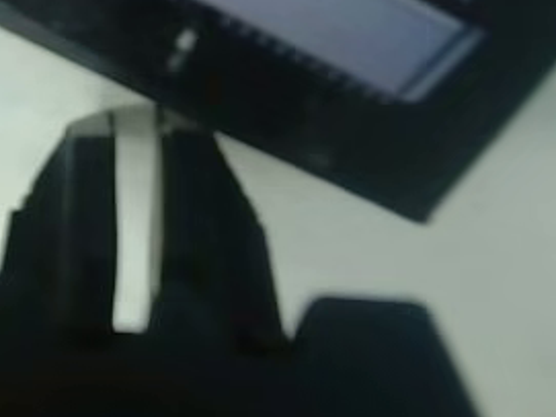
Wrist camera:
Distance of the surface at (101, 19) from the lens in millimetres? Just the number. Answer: 81
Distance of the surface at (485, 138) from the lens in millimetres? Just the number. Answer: 99
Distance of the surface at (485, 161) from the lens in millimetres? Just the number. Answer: 134
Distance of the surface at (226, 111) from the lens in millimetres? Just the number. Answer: 91
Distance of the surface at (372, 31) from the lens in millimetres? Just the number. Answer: 88
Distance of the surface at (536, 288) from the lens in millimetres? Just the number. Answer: 152
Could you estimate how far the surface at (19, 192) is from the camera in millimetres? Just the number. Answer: 121
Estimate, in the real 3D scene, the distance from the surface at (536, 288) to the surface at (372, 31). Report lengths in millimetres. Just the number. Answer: 87
